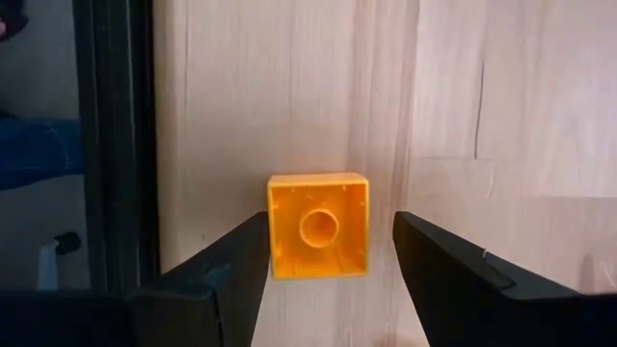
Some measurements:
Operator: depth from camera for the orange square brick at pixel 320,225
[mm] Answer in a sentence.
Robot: It's roughly 102 millimeters from the lens.
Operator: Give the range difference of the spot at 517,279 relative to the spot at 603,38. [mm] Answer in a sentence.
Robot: That's about -57 millimeters.
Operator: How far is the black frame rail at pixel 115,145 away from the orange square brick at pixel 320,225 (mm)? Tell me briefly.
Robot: Close to 82 millimeters.
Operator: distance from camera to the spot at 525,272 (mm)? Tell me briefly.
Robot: Roughly 64 millimeters from the viewpoint.
